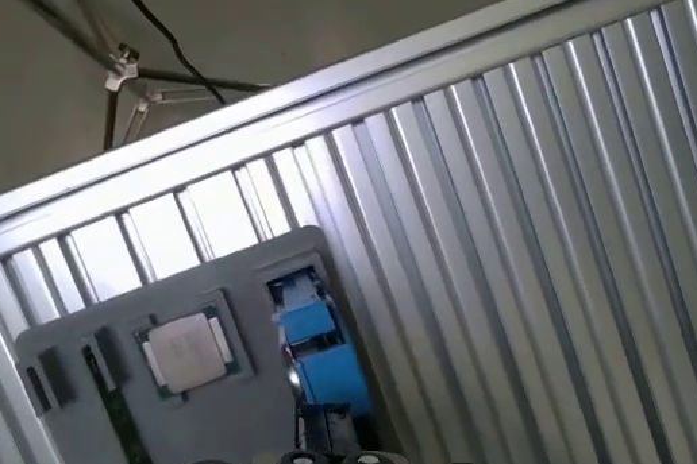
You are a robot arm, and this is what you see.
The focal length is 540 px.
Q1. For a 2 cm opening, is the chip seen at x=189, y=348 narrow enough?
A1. no

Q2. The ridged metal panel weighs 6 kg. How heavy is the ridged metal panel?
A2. 6 kg

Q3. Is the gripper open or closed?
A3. Can't tell from this view

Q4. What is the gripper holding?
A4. It doesn't appear to be holding anything, though the gripper is barely in view.

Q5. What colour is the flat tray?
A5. The flat tray is grey.

